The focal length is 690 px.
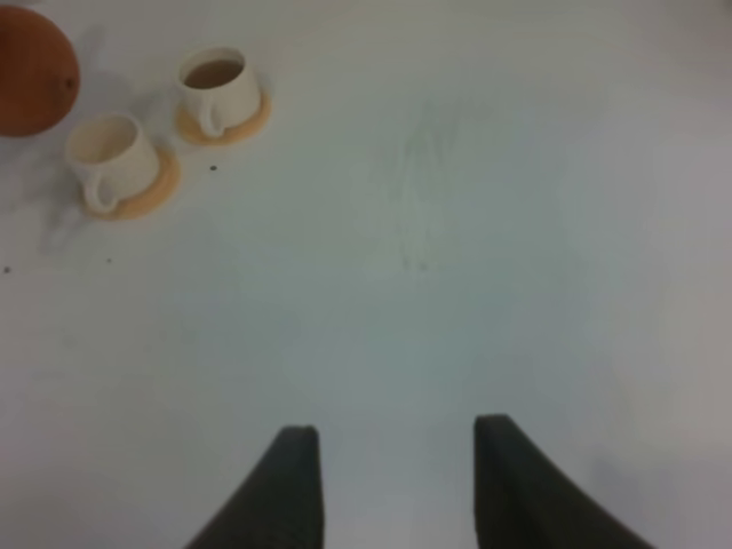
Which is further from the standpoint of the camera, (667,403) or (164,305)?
(164,305)

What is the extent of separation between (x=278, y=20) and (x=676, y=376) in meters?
0.480

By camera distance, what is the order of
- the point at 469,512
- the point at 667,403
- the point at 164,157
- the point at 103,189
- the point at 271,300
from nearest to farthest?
the point at 469,512, the point at 667,403, the point at 271,300, the point at 103,189, the point at 164,157

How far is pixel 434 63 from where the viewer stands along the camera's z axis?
59.6 cm

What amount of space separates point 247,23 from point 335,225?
0.929ft

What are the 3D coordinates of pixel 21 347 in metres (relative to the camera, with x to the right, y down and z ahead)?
(-0.224, 0.045, 0.456)

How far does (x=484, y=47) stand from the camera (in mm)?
603

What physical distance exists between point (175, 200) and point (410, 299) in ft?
0.668

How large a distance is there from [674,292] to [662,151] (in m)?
0.128

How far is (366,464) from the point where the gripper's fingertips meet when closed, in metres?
0.272

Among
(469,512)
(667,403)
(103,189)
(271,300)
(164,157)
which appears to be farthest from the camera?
(164,157)

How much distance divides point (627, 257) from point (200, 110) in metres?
0.332

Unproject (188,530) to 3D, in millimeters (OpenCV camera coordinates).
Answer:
(-94, 134, 371)

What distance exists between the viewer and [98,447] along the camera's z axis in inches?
15.90

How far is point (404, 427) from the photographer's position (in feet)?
1.289

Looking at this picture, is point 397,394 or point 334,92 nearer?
point 397,394

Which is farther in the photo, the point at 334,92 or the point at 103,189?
the point at 334,92

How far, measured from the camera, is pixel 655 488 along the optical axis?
11.4 centimetres

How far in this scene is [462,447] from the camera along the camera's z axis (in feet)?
1.251

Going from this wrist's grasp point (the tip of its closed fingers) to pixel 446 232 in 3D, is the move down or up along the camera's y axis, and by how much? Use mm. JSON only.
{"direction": "up", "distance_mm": 63}

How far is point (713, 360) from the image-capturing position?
0.398m

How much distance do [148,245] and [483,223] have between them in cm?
24.0

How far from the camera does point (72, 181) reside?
551 mm

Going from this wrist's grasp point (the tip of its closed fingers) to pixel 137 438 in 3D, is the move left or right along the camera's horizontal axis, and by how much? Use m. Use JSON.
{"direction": "left", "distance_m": 0.137}

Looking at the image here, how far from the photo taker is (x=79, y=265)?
19.47 inches

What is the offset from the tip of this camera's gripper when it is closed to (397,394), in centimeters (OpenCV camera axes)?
(1.5, 3.7, 28.6)

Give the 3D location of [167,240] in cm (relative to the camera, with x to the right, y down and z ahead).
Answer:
(-14.2, -2.8, 50.2)
